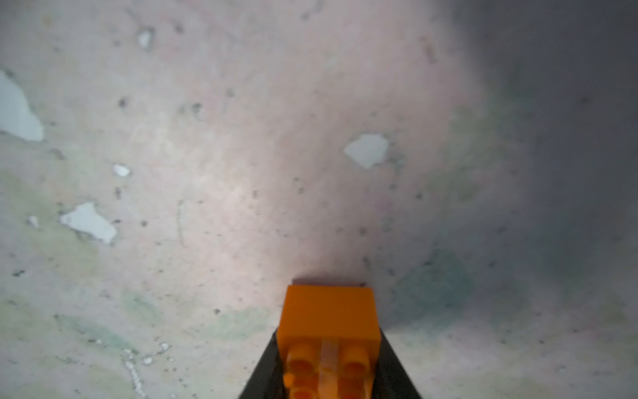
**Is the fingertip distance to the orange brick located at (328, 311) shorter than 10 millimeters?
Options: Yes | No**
No

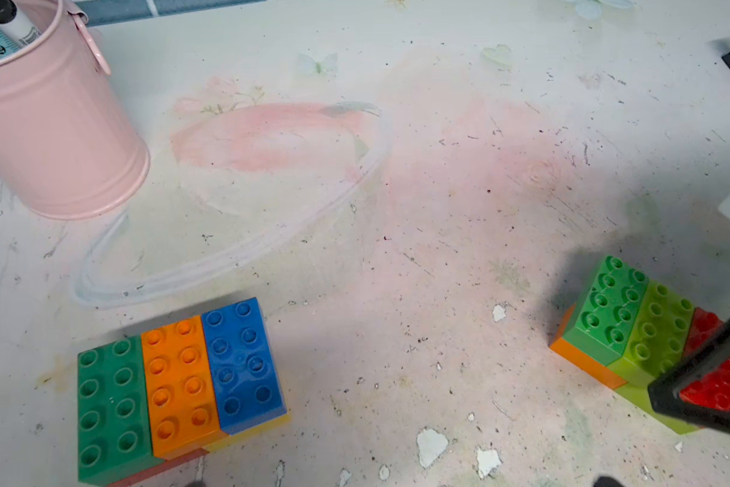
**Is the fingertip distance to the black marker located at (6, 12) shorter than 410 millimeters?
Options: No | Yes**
Yes

